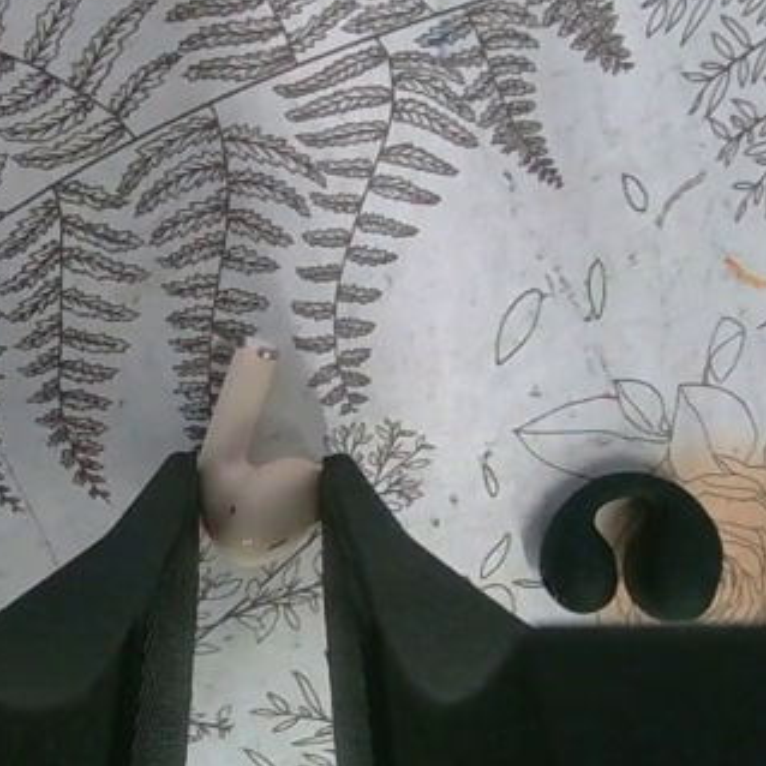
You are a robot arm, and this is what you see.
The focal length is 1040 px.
Quick check: how far is the pale earbud located at (258, 495) from the black earbud located at (668, 565)?
Answer: approx. 6.4 centimetres
Give your best guess for how wide the black earbud located at (668, 565) is.
Answer: approx. 1.8 centimetres
I'd like the real length of the black earbud located at (668, 565), please.
Answer: approx. 2.6 centimetres
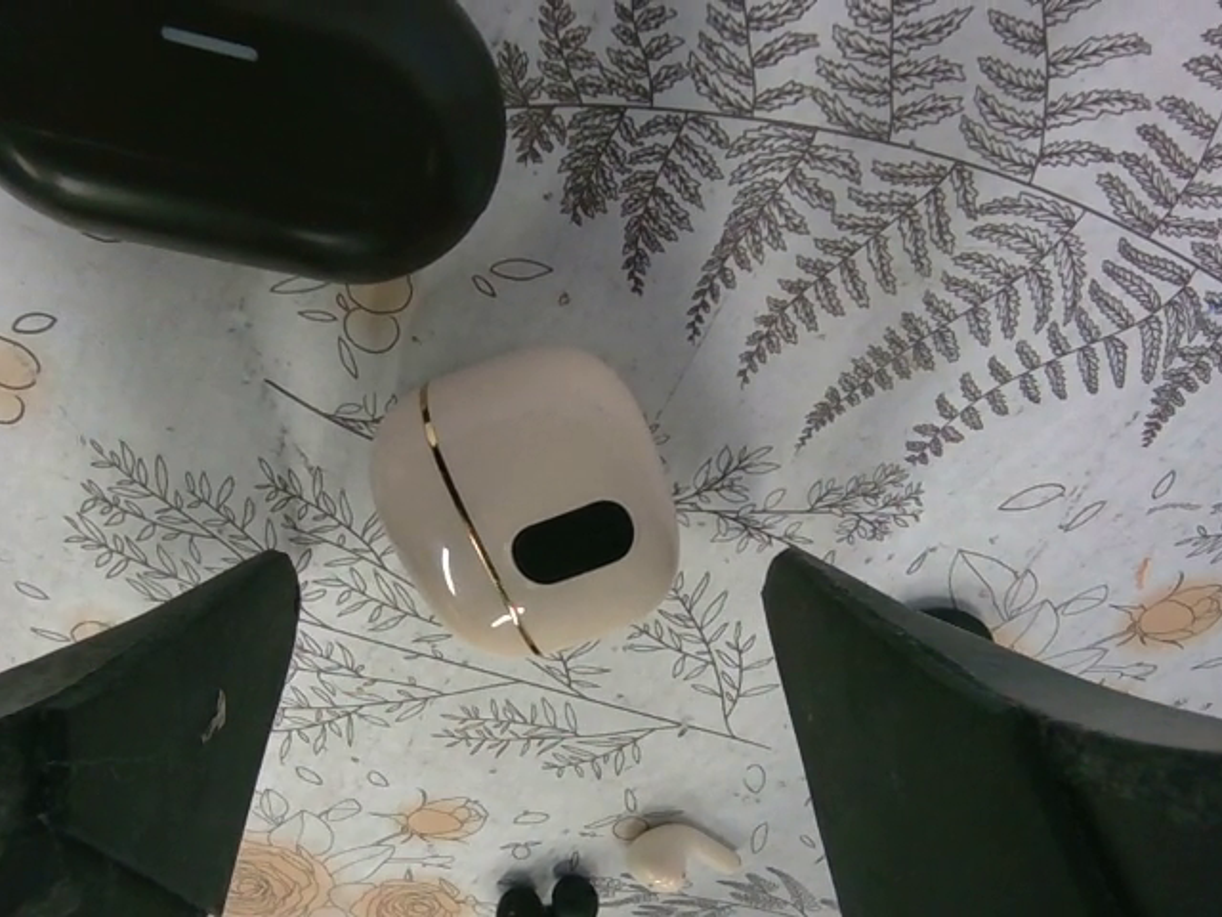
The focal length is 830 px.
Give your best guess for how wide the beige charging case is.
Answer: approx. 4.3 centimetres
